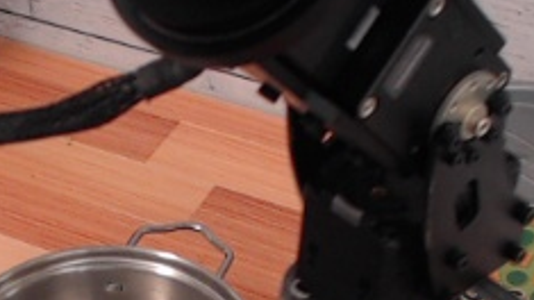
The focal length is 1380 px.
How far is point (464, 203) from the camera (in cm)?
31.6
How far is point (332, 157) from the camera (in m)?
0.330
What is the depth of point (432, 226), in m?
0.293
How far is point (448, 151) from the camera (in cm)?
28.0
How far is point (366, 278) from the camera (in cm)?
31.5
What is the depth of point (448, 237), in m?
0.301
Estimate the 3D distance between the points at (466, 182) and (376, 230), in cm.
2.3
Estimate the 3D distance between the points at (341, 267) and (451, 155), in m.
0.048
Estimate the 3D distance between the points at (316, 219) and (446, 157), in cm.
4.6
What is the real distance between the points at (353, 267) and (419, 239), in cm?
1.7
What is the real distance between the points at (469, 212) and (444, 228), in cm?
2.5
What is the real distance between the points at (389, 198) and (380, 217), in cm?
0.7
